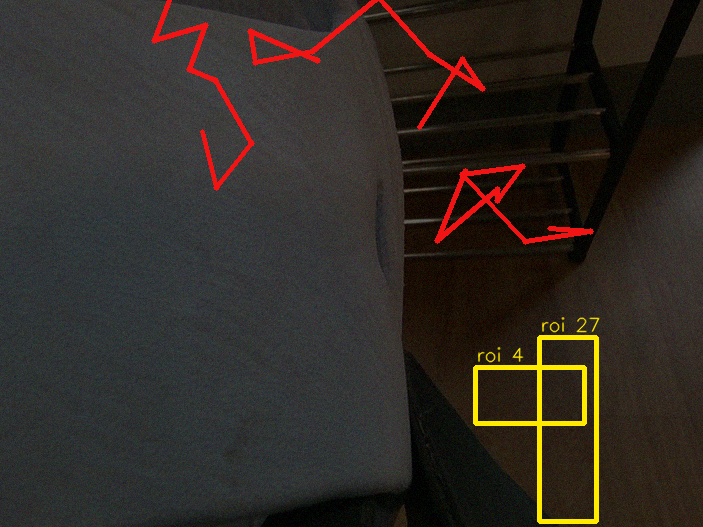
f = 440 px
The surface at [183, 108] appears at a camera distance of 6.3 cm.
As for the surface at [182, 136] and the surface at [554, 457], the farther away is the surface at [554, 457].
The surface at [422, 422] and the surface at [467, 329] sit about 50.5 cm from each other.
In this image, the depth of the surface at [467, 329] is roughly 55.4 cm.
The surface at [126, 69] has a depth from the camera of 6.3 cm.
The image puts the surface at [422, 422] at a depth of 7.0 cm.
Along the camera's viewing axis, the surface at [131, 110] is 6.2 cm out.
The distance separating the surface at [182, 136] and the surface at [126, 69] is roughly 1.3 cm.
